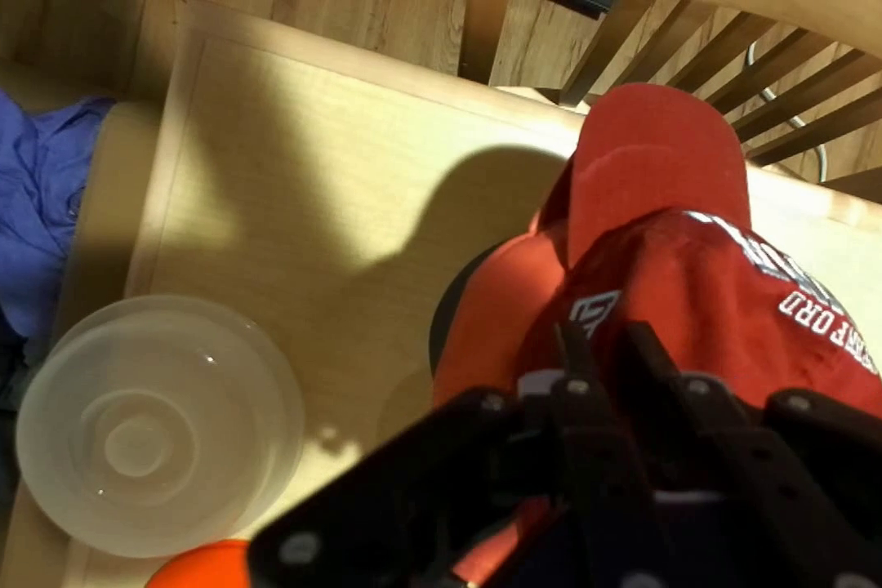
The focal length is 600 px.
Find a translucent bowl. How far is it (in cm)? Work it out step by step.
Location: (161, 417)
Edges: (117, 303), (199, 545)
Apparent span = sqrt((199 - 117)^2 + (545 - 303)^2) = 256 px
Physical span ≈ 18.7 cm
Depth = focal length * physical span / apparent span = 600 * 18.7 / 256 = 43.8 cm
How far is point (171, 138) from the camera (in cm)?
45.9
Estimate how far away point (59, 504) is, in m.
0.41
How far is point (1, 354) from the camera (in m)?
0.64
